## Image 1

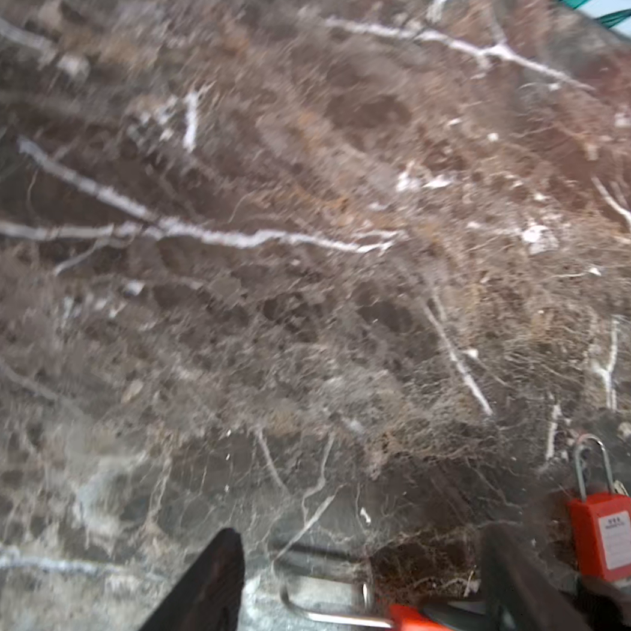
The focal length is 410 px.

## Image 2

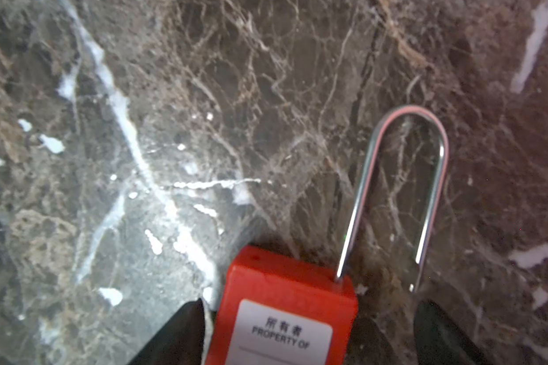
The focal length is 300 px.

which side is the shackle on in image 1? Right.
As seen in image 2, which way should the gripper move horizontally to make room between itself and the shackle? Left.
